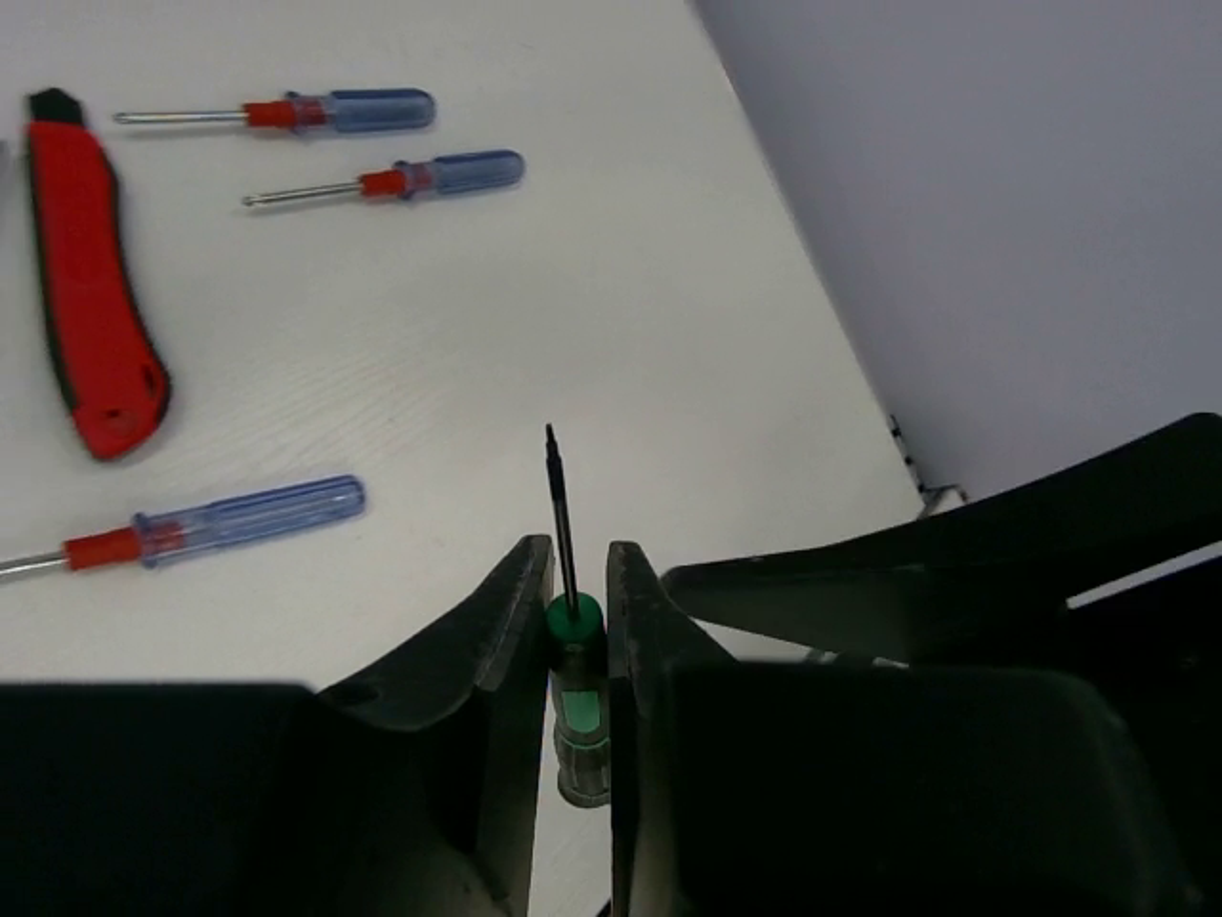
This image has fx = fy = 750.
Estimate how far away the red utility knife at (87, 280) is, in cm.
31.5
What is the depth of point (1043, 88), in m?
0.49
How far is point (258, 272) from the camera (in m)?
0.35
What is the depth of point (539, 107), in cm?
46.7
